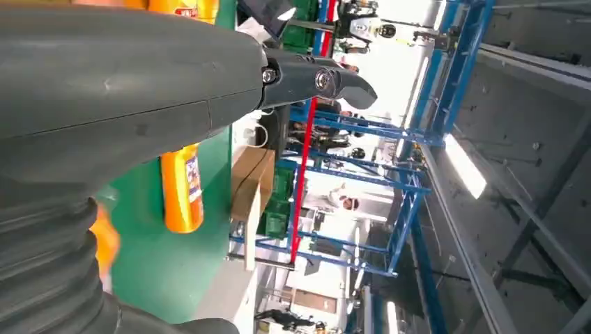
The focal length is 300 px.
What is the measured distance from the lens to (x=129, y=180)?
19.87 inches

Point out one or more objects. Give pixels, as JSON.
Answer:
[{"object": "bottle", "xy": [182, 188]}]
